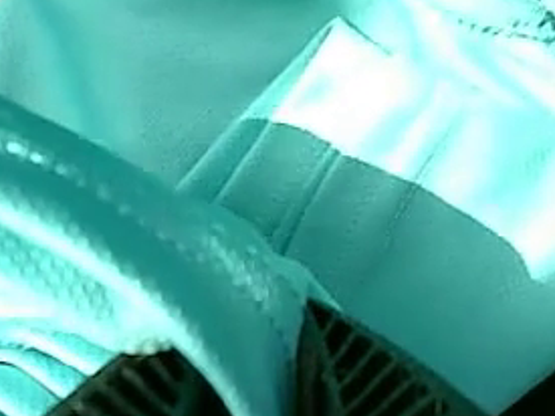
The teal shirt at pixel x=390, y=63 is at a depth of 19.0 centimetres.
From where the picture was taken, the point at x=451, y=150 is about 19.1 centimetres away.
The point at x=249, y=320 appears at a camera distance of 12.8 centimetres.
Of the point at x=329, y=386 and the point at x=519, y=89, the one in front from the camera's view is the point at x=329, y=386.
